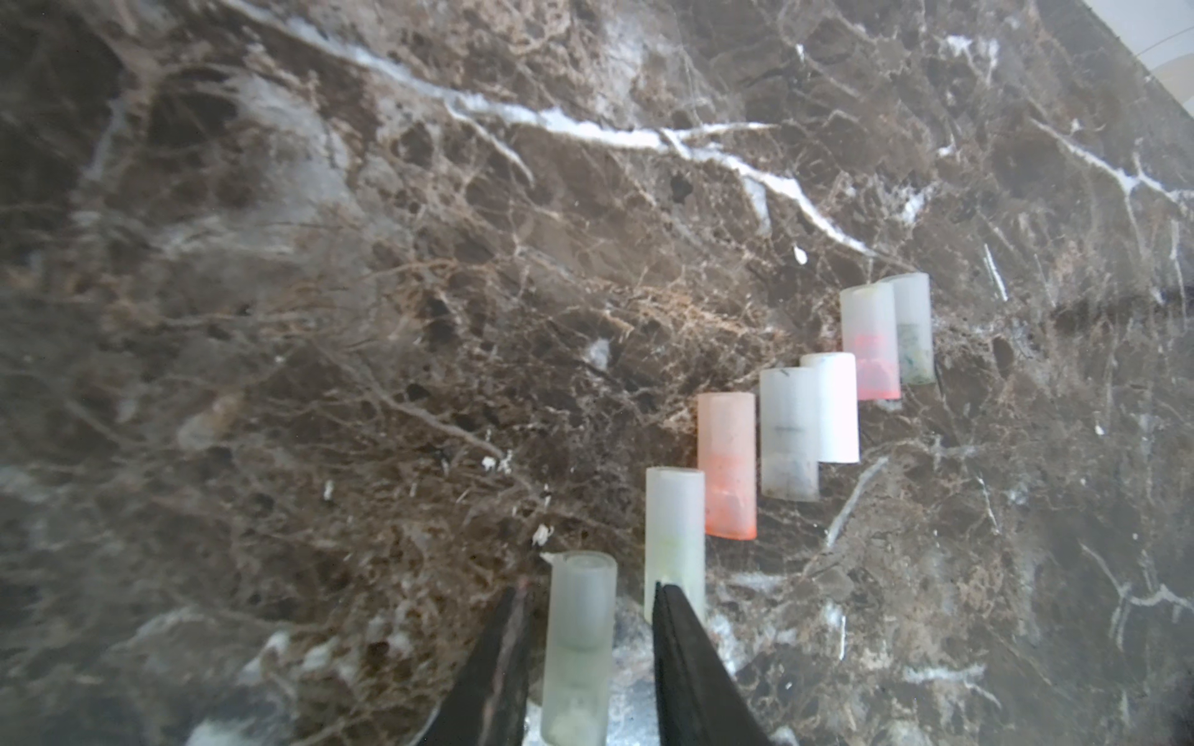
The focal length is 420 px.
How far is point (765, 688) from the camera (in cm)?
12.3
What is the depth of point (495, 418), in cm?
10.1
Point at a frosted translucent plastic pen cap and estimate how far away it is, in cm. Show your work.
Pixel: (673, 566)
Endpoints: (645, 545), (704, 545)
Span in the image = 704 - 645 = 59 px
True span ≈ 1.5 cm
Depth = focal length × true span / span in the image = 420 × 1.5 / 59 = 10.7 cm
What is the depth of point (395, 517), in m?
0.091
